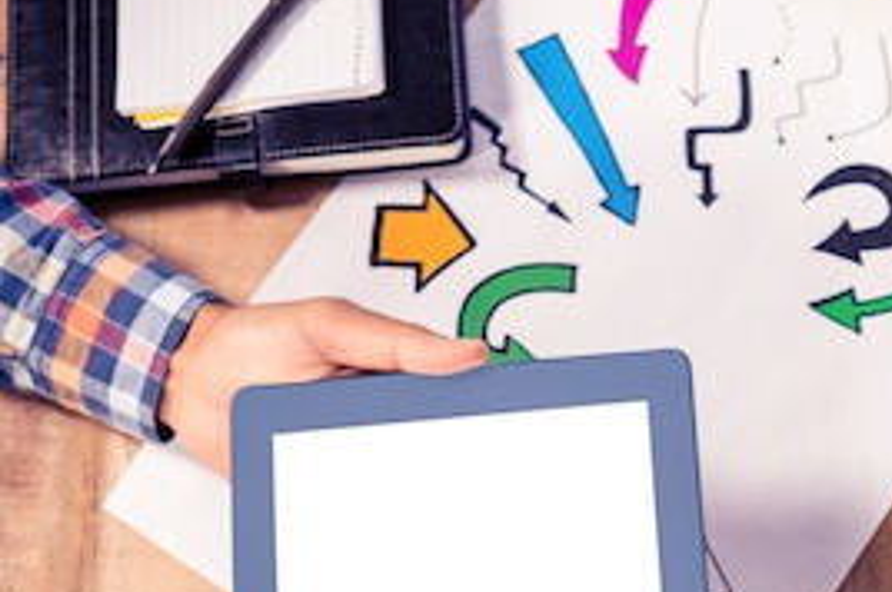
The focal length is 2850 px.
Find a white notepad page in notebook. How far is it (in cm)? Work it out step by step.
Location: (224, 11)
Opposite edges: (118, 38), (384, 24)
Size in pixels = √((384 − 118)² + (38 − 24)²) = 266 px
Real size ≈ 11.6 cm
Distance from the camera = focal length × real size / size in pixels = 2850 × 11.6 / 266 = 124.3 cm
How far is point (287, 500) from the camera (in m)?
1.095
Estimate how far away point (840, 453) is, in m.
1.232
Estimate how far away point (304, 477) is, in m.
1.097
